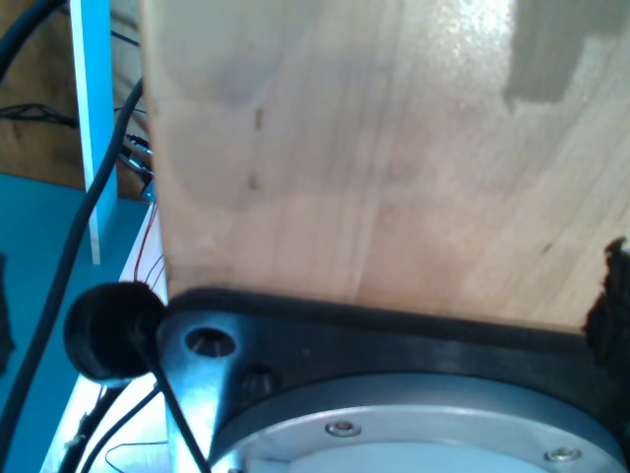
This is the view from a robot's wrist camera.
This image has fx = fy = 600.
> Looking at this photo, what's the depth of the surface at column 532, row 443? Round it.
6 in or so.
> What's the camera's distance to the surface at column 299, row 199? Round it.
Approximately 5 in.
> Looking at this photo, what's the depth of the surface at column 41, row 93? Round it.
The depth is 36 in.
